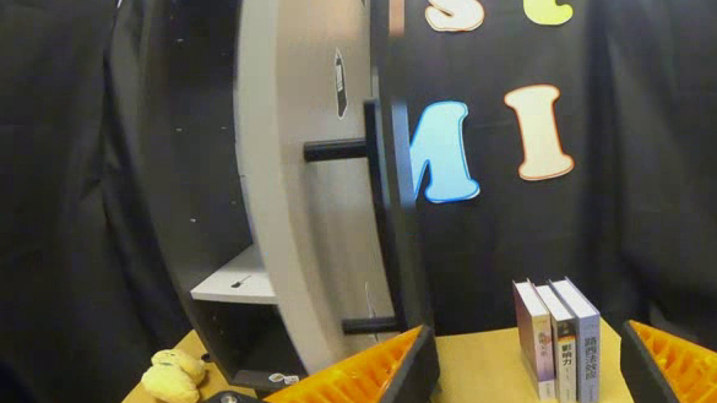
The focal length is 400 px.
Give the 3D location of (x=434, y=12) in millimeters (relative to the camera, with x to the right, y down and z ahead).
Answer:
(191, -666, 1113)

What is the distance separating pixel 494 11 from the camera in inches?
42.45

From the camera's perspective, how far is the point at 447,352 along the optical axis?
839mm

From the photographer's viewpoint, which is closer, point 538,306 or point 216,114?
point 538,306

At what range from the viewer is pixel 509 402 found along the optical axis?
624 millimetres

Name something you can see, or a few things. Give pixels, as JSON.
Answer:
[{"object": "grey cabinet door", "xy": [309, 108]}]

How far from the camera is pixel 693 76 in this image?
2.310ft

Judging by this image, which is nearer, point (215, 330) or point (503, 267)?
point (215, 330)

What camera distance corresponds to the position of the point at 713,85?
636 millimetres

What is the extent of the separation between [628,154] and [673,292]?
1.645 feet

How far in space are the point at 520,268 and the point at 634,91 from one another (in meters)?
0.72

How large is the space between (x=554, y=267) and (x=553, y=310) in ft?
2.06

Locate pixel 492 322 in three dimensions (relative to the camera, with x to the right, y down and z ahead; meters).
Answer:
(0.386, 0.446, 1.170)

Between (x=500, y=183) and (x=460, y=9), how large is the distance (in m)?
0.64

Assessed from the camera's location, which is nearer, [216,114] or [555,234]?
[216,114]

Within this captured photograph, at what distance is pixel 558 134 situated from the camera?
42.20 inches

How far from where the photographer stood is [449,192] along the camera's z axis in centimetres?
115.2

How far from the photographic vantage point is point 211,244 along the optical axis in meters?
0.71
